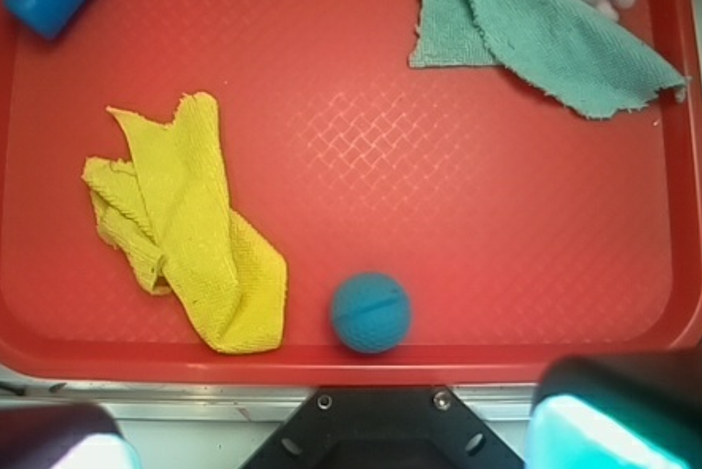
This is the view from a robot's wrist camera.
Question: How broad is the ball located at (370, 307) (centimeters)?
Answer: Around 3.9 centimeters across.

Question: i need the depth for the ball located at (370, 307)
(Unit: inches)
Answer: 9.9 inches, roughly.

